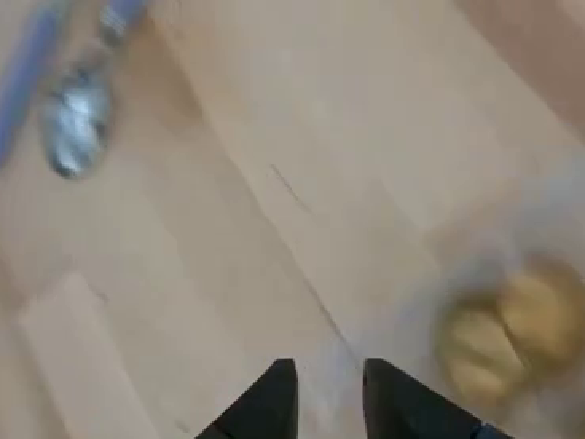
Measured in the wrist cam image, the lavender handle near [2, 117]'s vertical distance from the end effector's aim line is five centimetres up.
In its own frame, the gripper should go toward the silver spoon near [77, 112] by eleven centimetres to the left and five centimetres up.
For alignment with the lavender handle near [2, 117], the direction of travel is left.
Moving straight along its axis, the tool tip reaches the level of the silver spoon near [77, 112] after seventeen centimetres.
